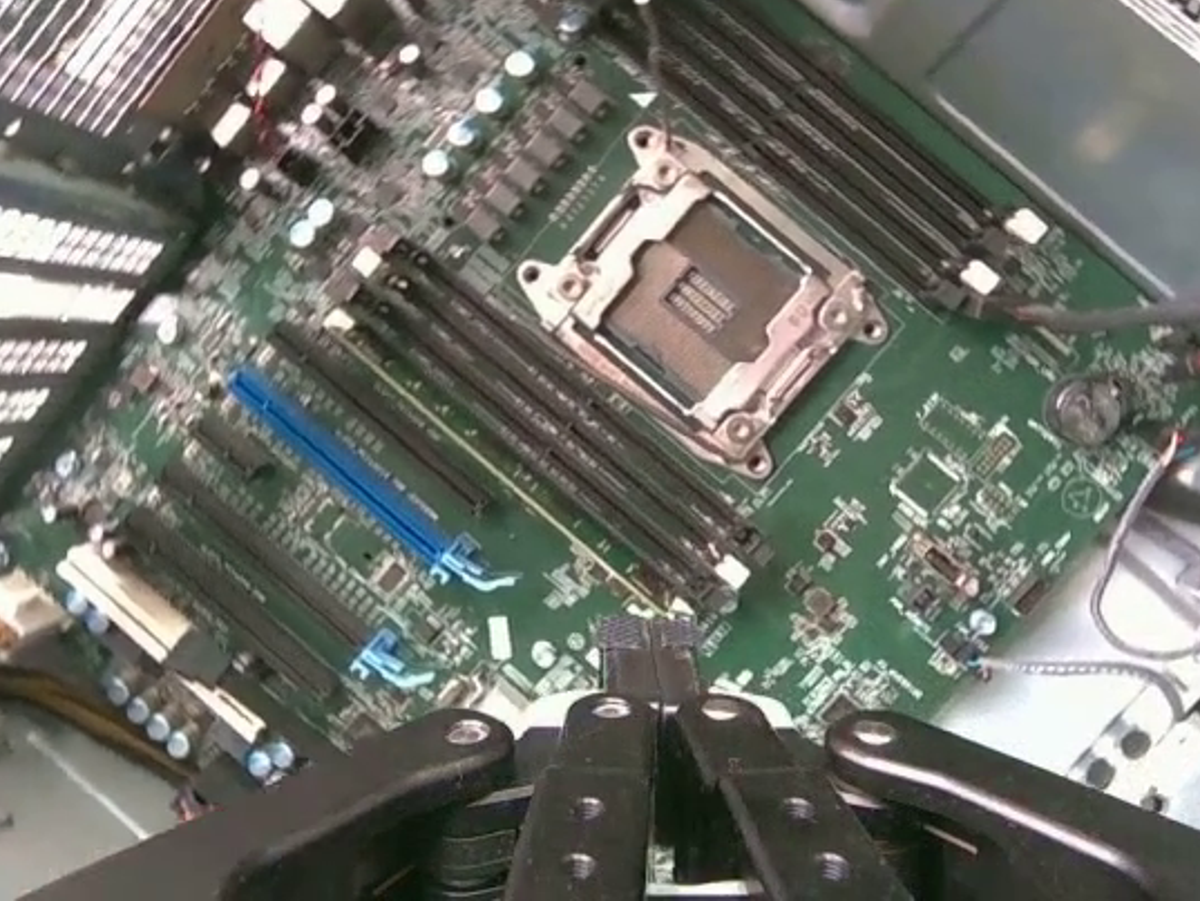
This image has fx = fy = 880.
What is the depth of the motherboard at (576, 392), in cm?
29.0
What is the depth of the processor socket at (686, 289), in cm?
27.9
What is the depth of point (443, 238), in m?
0.289
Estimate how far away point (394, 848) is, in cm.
9.0
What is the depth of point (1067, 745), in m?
0.293
